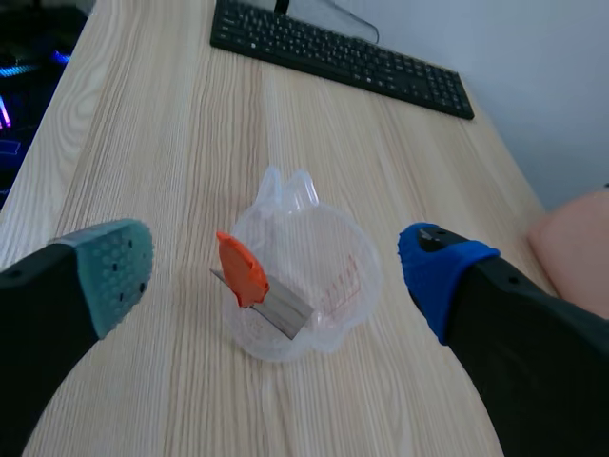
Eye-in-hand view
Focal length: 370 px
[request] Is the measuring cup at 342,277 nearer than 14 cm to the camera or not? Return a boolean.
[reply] False
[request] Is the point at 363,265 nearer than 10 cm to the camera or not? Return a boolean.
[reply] False
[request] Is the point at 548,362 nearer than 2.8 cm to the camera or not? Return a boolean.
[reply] False
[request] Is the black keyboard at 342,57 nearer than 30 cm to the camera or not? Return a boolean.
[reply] False
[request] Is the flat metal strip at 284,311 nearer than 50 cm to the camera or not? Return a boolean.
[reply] True
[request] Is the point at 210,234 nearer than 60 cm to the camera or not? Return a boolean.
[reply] True
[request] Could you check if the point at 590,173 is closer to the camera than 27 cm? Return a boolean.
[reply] False
